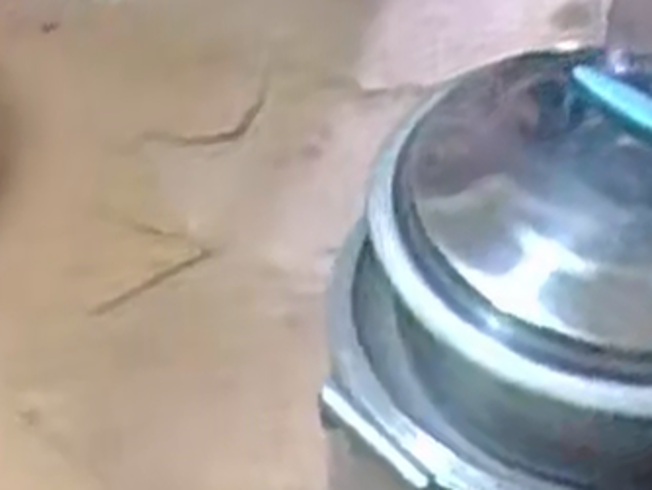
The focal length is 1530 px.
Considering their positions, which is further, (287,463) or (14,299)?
(14,299)

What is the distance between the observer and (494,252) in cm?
121.9

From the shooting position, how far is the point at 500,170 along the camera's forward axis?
123.9 cm

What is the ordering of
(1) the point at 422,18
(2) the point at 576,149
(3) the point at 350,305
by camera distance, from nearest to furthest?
(2) the point at 576,149
(3) the point at 350,305
(1) the point at 422,18

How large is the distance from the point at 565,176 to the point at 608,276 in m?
0.084

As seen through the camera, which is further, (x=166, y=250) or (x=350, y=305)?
(x=166, y=250)

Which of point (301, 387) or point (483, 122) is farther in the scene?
point (301, 387)

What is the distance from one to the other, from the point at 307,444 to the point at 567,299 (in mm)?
415

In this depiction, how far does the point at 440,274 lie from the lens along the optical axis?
1.238 meters

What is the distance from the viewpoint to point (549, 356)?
1.152m

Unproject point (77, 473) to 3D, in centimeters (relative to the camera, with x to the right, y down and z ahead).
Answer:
(-25.2, 23.1, 152.7)

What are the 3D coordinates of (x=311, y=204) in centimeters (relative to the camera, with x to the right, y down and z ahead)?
(-1.7, -4.7, 178.2)

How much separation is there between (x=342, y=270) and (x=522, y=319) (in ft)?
0.900

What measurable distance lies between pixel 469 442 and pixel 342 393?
11.0cm

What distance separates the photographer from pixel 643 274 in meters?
1.198

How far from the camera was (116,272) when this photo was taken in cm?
173.0

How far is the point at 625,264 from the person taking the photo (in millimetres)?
1206

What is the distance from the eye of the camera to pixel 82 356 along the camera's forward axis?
1639 millimetres

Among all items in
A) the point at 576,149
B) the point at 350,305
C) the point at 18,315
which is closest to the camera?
the point at 576,149

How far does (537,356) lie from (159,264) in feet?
2.263

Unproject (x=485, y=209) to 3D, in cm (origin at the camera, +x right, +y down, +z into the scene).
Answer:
(12.7, -2.8, 124.2)

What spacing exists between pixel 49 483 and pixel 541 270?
59.4cm

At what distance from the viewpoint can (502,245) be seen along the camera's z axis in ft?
4.009
